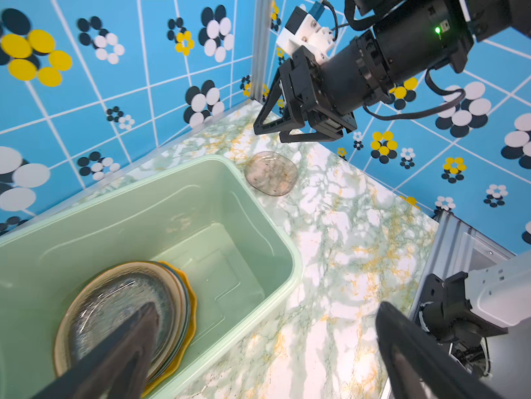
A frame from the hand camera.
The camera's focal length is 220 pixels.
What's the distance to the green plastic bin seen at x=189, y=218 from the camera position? 18.3 inches
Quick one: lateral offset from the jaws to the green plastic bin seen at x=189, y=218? 6.0 inches left
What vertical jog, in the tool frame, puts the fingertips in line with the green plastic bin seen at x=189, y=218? 6.9 inches down
